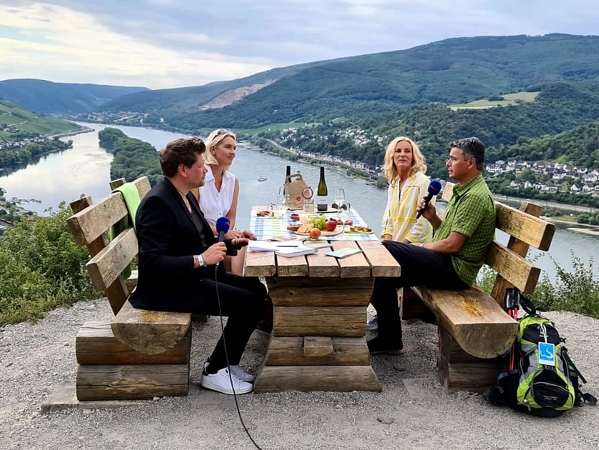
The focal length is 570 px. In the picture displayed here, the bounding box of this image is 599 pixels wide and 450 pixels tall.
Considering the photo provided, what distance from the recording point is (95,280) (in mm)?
2970

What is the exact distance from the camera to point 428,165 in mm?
27929

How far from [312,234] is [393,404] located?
1.21 meters

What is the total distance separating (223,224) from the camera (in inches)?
125

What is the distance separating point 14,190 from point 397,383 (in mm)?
46358

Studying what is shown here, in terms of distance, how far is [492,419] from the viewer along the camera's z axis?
2961 mm

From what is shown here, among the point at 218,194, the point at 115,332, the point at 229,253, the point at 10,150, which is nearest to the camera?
the point at 115,332

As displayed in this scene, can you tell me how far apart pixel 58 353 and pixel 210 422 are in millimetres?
1731

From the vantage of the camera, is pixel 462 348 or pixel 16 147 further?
pixel 16 147

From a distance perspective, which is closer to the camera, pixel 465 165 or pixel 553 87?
pixel 465 165

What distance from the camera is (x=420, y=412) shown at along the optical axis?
309 cm

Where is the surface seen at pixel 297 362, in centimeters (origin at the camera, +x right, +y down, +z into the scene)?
(-1, 80, 334)

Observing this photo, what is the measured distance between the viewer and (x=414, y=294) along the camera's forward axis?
4689 mm

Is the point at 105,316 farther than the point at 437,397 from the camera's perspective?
Yes

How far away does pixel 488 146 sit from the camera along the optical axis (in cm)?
4335

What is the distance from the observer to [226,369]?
3.40 meters

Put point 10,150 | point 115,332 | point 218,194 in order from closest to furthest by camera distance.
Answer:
point 115,332
point 218,194
point 10,150

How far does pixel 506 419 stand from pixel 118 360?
209cm

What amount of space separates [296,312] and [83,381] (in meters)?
1.19

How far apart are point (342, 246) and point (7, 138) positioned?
7700cm

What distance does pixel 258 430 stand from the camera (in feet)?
9.43

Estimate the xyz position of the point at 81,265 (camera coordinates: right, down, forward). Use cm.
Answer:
(-246, 46, 663)

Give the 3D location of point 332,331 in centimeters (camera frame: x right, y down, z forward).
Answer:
(19, 62, 335)
